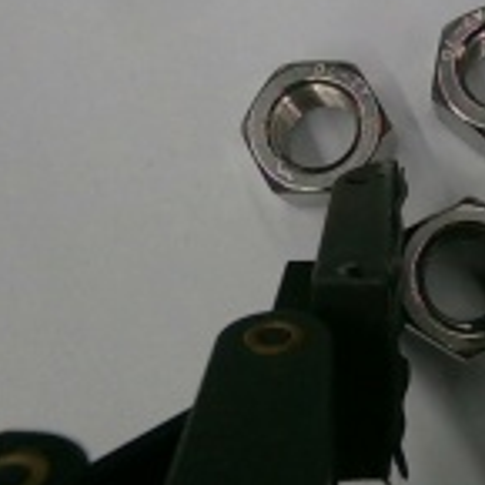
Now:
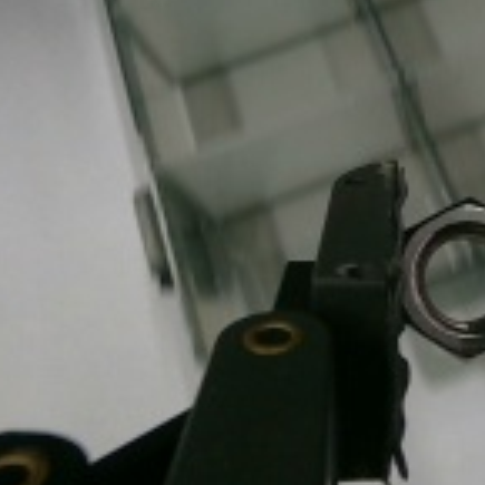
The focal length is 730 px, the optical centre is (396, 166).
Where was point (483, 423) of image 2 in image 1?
out of view
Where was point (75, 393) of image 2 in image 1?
out of view
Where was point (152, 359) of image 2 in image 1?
out of view
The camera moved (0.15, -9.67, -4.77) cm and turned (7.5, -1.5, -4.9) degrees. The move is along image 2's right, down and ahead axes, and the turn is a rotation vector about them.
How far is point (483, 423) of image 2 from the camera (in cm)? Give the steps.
Same point in image 1: out of view, so can't triangulate
Estimated depth ≈ 18.5 cm
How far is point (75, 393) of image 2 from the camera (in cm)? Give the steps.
Same point in image 1: out of view, so can't triangulate
Estimated depth ≈ 19.7 cm
